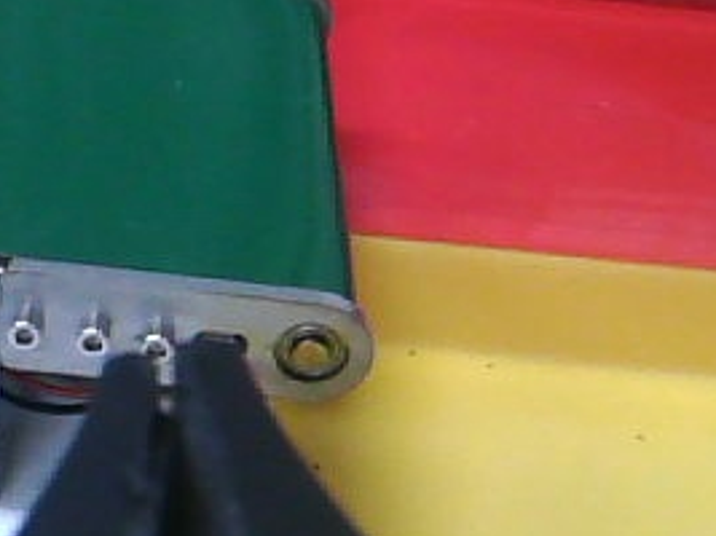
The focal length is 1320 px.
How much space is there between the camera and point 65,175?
12.18 inches

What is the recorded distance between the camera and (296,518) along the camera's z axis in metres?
0.087

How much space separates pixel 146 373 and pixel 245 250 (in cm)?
19.2

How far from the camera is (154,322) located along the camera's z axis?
0.944 ft

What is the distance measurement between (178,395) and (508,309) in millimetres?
291

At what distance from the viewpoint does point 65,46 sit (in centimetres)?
35.9

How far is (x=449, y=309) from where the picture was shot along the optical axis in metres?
0.387

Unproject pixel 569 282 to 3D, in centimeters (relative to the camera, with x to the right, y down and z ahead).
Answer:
(5.8, 0.3, 38.7)

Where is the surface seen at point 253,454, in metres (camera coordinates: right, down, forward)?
(-0.007, 0.013, 0.095)

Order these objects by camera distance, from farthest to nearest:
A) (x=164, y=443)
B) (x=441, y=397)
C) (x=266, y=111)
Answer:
(x=441, y=397)
(x=266, y=111)
(x=164, y=443)

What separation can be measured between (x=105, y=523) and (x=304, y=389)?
216 mm

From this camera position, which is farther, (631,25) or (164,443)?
(631,25)

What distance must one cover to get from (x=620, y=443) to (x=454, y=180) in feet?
0.398

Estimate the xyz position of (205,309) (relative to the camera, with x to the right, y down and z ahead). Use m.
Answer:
(-0.033, 0.009, 0.287)

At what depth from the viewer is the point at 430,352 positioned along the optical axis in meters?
0.387

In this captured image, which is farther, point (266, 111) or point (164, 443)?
point (266, 111)

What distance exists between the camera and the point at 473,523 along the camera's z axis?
1.118 ft

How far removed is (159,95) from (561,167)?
18.2 centimetres

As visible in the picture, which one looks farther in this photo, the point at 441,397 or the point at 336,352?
the point at 441,397

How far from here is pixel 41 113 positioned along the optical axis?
0.330 m

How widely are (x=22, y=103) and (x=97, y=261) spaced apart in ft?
0.222

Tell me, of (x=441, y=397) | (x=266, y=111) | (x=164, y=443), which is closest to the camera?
(x=164, y=443)

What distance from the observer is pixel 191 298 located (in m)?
0.285
